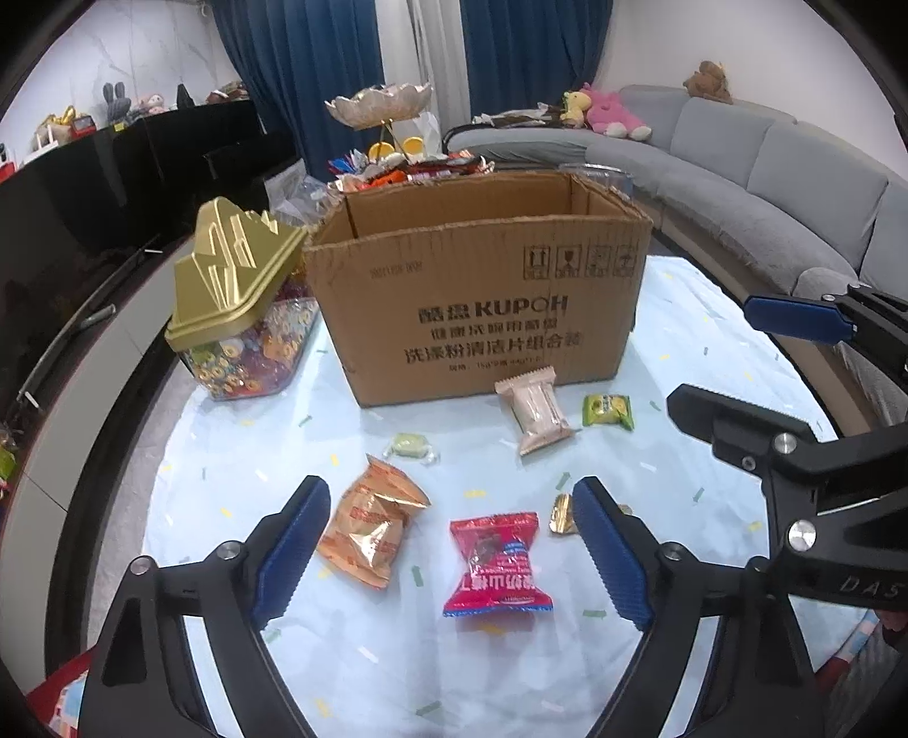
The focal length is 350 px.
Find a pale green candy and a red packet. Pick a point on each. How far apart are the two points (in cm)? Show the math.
Pale green candy: at (410, 447), depth ≈ 25.9 cm
Red packet: at (496, 564), depth ≈ 17.1 cm
Gap in the image plane ≈ 7.5 cm
Depth gap = 25.9 − 17.1 = 8.8 cm
Total distance = √(gap in the image plane² + depth gap²) = √(7.5² + 8.8²) = 11.6 cm
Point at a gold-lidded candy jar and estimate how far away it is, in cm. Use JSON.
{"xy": [244, 306], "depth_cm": 26.2}
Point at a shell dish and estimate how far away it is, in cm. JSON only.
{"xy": [377, 104], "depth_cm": 42.0}
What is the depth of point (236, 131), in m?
1.582
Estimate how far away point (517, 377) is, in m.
0.265
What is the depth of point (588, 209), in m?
0.279
